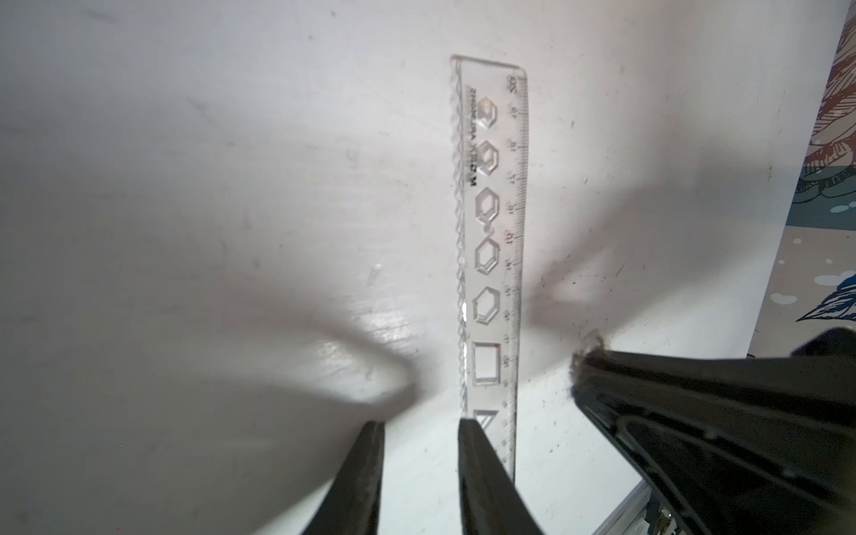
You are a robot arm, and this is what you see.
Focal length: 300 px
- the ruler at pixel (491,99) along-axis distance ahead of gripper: 3.6 cm.
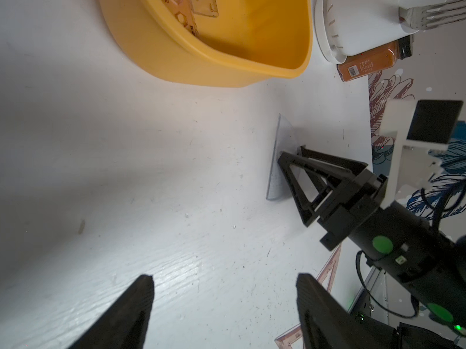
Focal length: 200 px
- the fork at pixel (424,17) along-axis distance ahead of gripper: 24.1 cm.
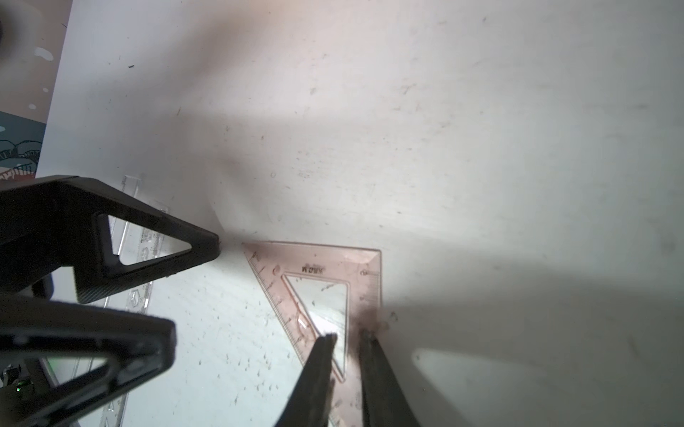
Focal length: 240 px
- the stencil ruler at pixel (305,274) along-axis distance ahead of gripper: 3.1 cm.
